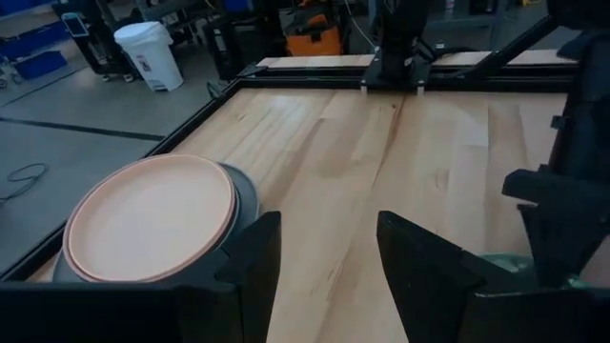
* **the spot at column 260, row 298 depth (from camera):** 2.9 inches
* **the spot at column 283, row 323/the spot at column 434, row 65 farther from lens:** The spot at column 434, row 65
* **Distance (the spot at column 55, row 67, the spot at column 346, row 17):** 180.6 inches
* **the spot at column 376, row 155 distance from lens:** 19.1 inches
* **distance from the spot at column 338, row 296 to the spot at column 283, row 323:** 2.4 inches
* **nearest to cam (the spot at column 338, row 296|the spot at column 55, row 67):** The spot at column 338, row 296
